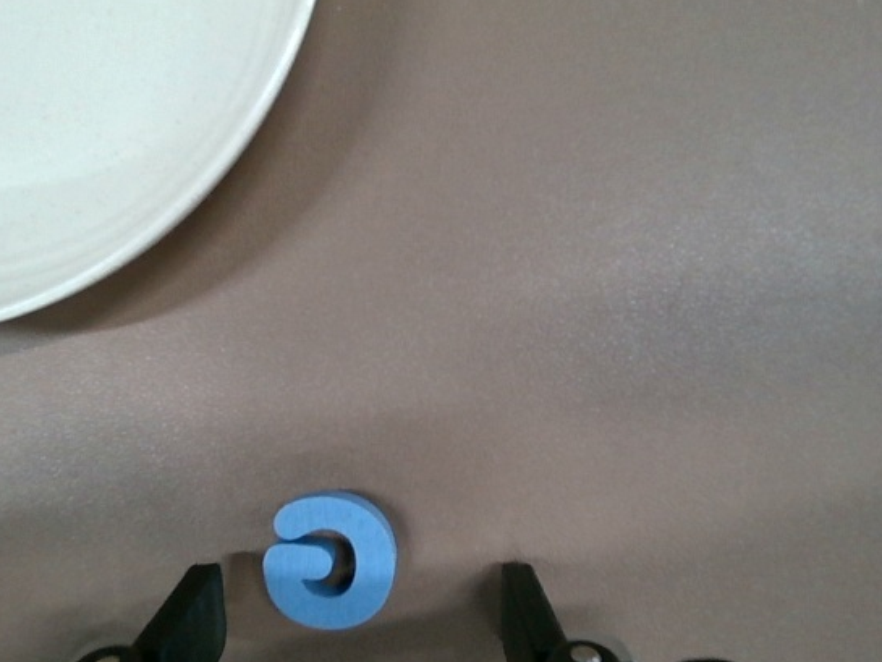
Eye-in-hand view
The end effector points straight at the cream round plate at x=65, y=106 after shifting 76 mm left and 125 mm up.
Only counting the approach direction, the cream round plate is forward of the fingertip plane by 12 mm.
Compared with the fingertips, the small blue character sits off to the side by 14 mm left.
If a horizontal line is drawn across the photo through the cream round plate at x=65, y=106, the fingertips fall below it.
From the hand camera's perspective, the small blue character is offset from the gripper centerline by 13 mm up.
